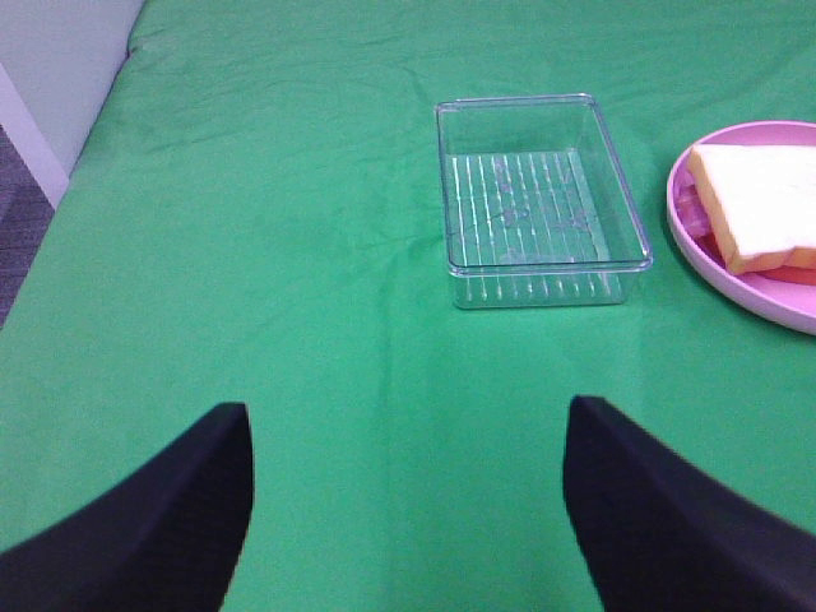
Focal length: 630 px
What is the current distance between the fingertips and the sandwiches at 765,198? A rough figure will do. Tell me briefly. roughly 16 in
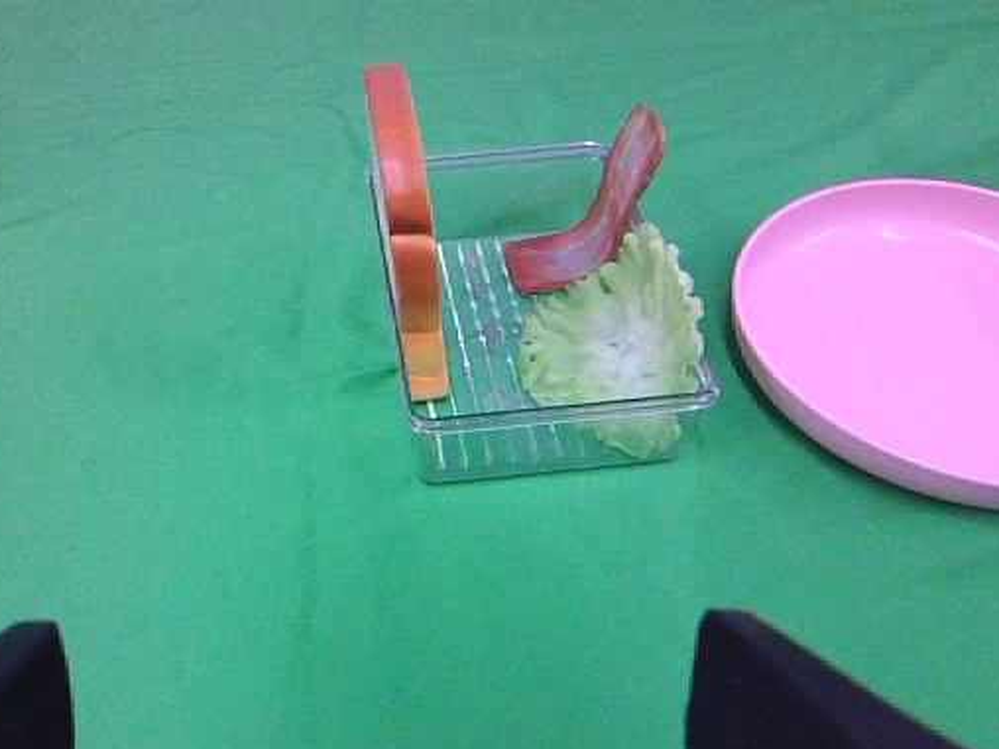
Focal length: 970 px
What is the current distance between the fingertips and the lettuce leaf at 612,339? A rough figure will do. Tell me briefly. roughly 15 in
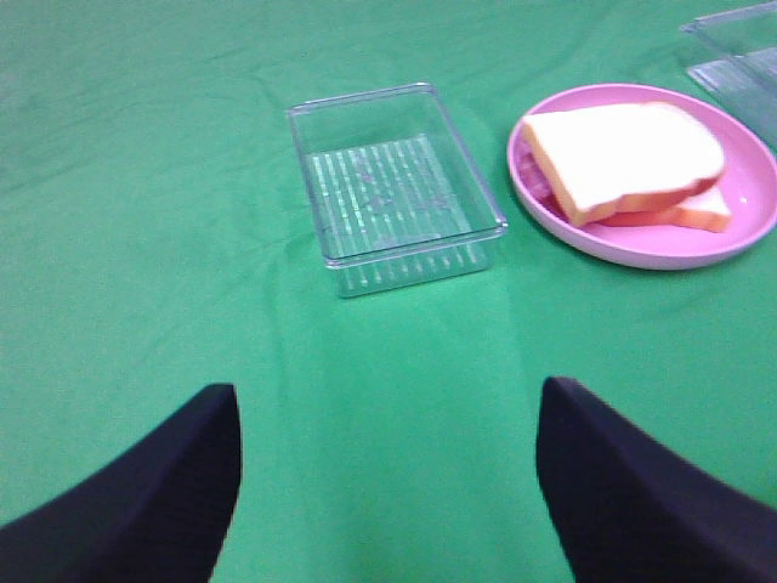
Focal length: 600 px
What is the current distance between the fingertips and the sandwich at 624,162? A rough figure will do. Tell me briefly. roughly 16 in
